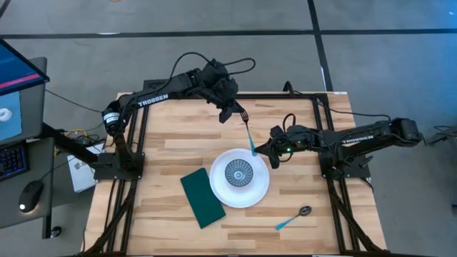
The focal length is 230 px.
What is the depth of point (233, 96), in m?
0.830
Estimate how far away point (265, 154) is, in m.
0.877
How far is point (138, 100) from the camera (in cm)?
67.5
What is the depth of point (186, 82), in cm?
71.0
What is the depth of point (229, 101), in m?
0.805
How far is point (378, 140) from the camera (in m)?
0.777
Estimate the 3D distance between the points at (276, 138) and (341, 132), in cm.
21.4
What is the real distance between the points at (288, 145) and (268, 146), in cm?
7.2
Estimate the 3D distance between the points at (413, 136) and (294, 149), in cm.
35.2
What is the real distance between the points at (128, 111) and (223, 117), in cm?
29.5
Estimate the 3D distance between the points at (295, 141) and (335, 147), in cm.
14.4
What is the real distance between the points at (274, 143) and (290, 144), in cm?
6.5
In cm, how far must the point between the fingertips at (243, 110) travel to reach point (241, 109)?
1.4
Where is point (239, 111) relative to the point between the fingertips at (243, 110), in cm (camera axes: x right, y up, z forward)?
-1.4, -0.3, -0.8
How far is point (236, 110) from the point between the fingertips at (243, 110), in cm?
3.0
